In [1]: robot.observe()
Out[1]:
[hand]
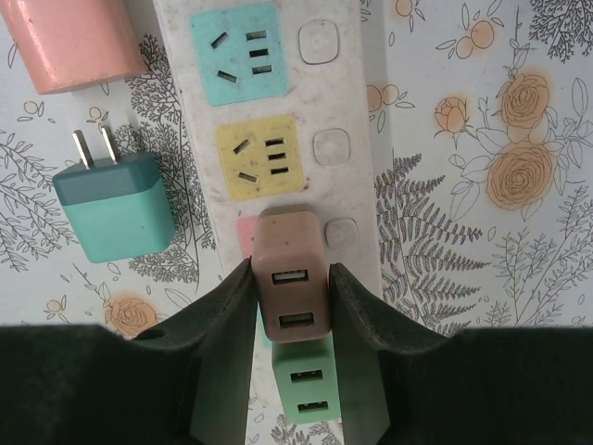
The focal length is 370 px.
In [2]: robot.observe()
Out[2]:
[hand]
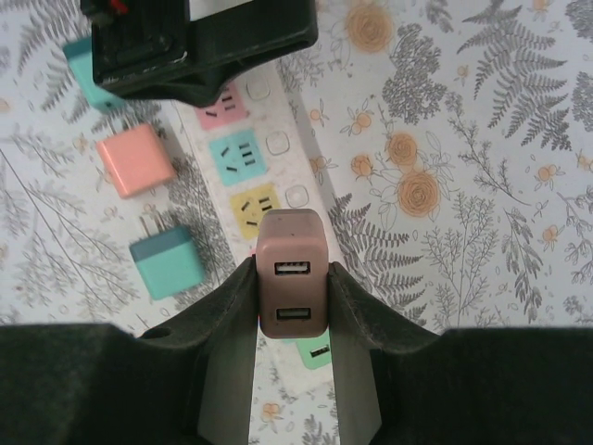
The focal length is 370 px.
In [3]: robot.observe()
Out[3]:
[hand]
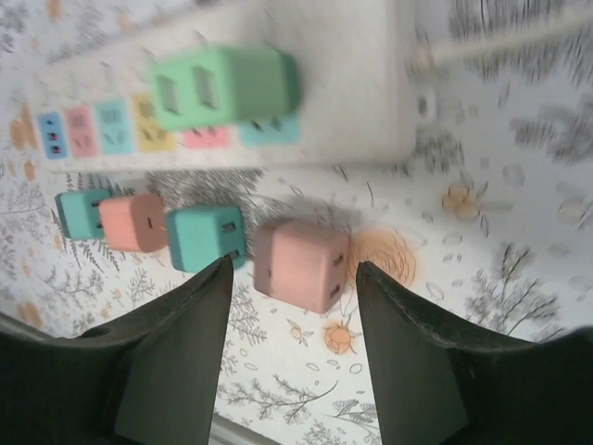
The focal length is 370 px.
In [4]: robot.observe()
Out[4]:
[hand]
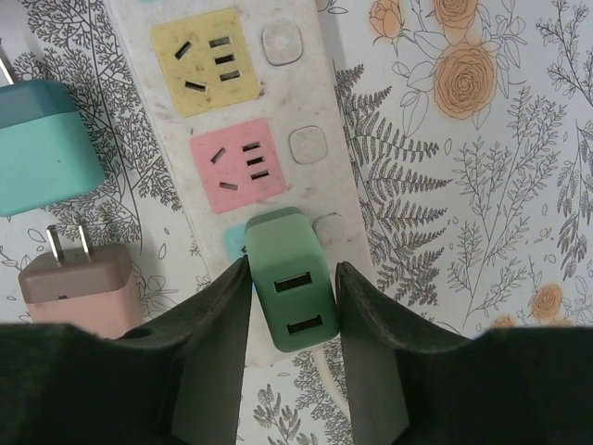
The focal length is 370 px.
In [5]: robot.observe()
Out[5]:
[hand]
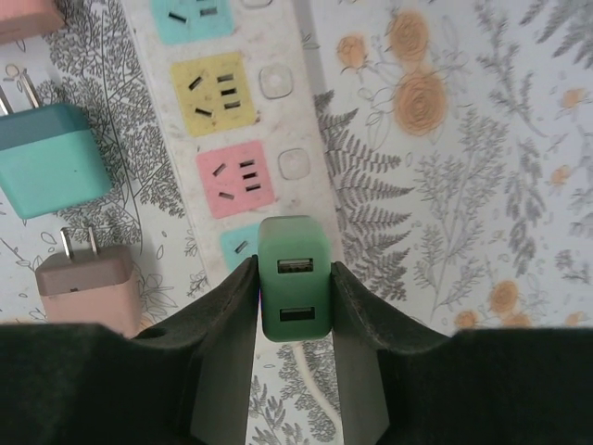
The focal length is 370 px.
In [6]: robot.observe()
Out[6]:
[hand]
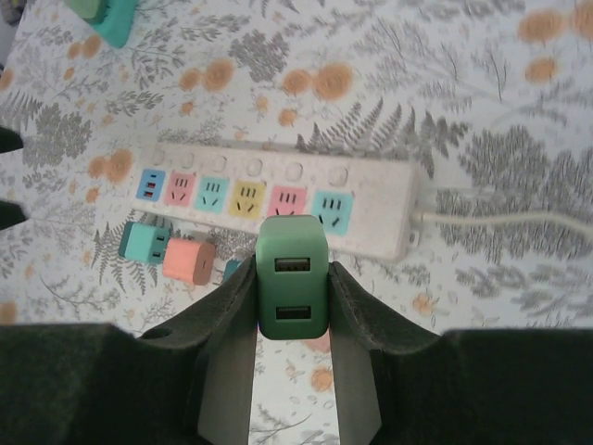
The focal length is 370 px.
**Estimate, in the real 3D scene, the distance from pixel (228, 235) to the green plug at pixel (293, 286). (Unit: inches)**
I'd say 10 in.

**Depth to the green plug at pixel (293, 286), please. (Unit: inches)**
Looks like 5 in.

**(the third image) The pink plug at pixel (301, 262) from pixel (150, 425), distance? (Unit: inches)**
Around 5 in, point to point.

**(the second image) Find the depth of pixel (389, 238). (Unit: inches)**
About 13 in.

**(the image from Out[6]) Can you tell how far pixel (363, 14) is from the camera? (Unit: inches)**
It's roughly 14 in from the lens.

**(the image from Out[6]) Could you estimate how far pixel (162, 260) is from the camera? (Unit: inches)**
Maybe 16 in.

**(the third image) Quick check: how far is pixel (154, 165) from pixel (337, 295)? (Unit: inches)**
They're about 5 in apart.

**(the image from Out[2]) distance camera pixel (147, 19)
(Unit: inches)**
That's 6 in.

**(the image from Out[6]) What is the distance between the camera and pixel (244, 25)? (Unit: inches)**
Depth: 17 in.

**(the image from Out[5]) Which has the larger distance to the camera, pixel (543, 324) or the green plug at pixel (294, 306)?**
Pixel (543, 324) is further away.

